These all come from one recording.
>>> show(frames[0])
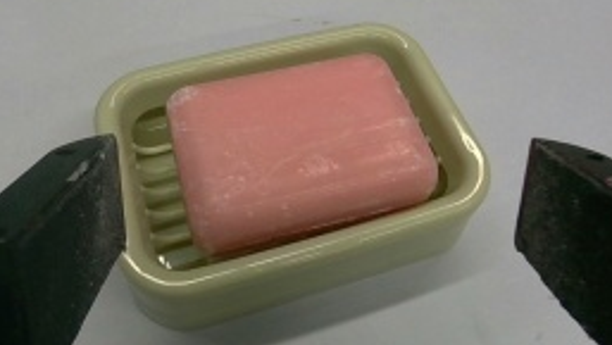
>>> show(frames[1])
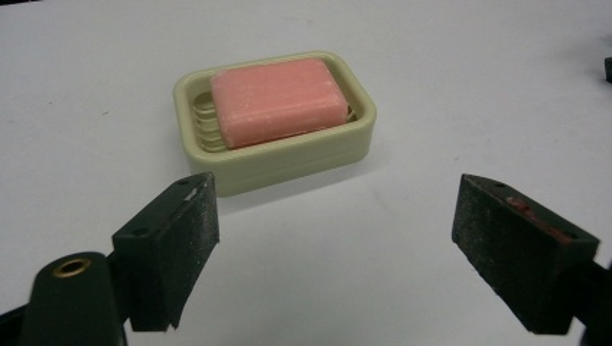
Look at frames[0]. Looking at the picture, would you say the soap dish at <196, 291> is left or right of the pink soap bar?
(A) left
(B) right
(A) left
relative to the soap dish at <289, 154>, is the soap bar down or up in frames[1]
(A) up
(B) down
(A) up
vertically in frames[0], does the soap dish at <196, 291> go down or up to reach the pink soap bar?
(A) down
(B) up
(B) up
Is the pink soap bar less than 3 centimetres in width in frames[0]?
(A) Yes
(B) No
(B) No
